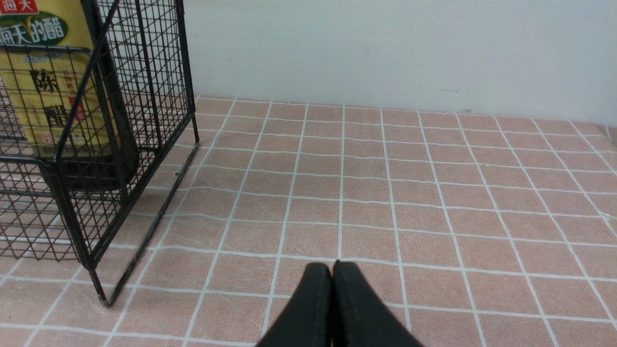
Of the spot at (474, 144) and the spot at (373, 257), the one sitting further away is the spot at (474, 144).
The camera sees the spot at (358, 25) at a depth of 533 mm.
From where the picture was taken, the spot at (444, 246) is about 363 mm away.
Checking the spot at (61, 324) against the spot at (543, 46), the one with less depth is the spot at (61, 324).
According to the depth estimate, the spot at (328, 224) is 381 mm from the camera.
